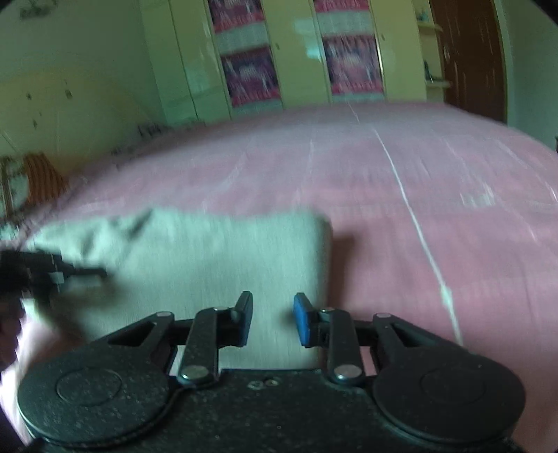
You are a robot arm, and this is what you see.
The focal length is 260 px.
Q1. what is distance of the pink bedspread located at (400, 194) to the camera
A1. Approximately 359mm

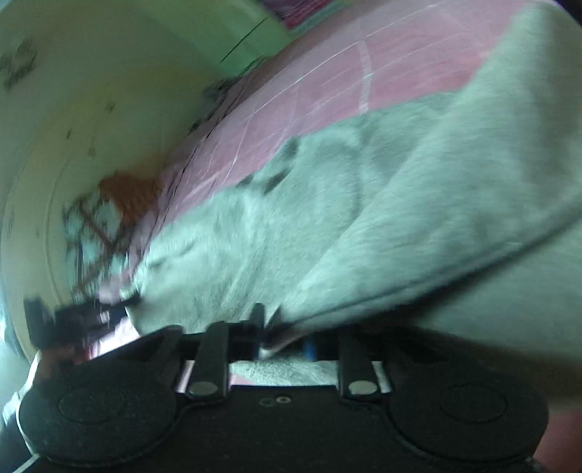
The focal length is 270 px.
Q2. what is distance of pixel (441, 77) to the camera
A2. Approximately 259mm

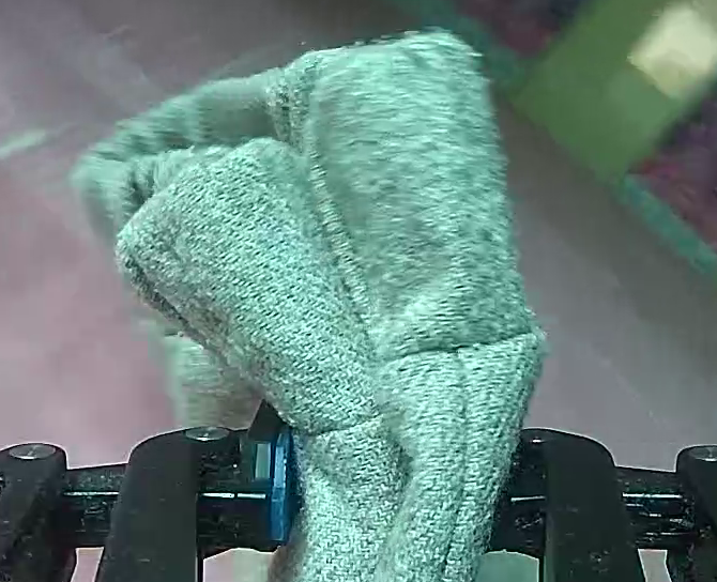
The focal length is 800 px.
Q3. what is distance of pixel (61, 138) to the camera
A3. Approximately 361mm

